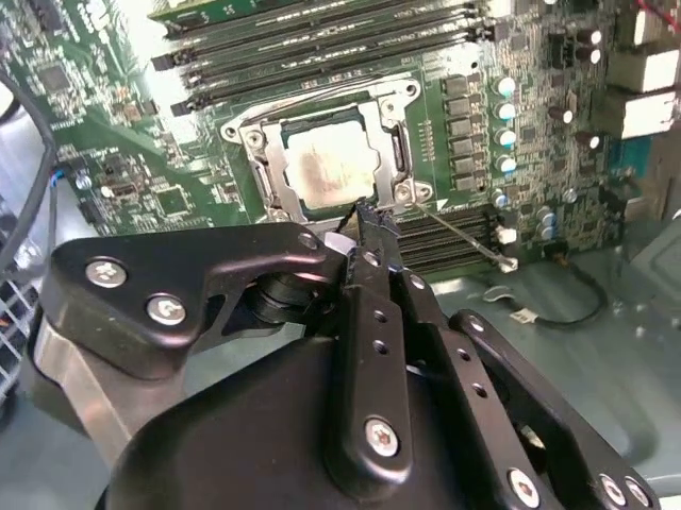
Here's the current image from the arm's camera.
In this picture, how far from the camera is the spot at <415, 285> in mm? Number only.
126
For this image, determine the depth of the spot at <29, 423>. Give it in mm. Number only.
243
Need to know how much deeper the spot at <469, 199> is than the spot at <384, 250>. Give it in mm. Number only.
101
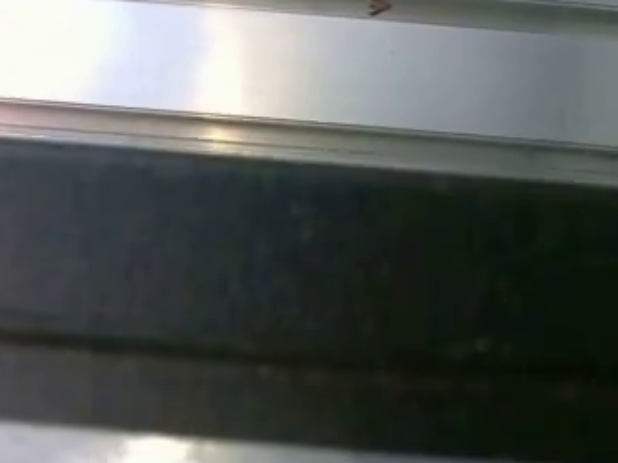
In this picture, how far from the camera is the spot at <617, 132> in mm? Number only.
202
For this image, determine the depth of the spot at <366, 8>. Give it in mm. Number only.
219
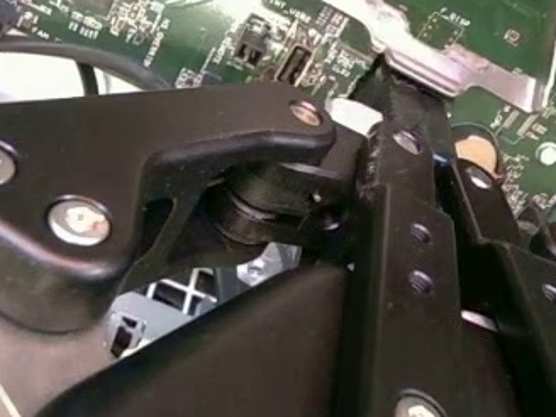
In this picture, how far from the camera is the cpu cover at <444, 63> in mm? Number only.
153
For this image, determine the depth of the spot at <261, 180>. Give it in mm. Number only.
111
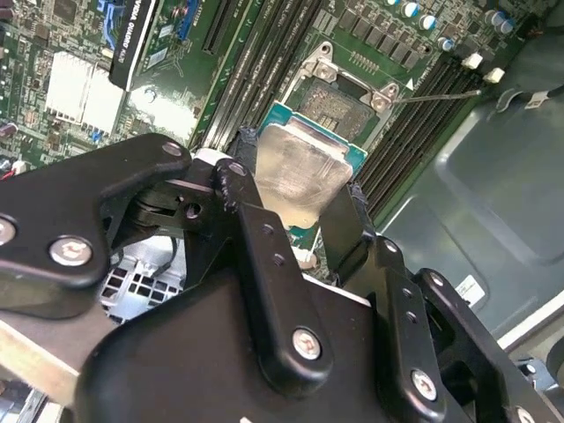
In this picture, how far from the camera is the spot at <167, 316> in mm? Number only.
62
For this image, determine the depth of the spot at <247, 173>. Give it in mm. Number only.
113
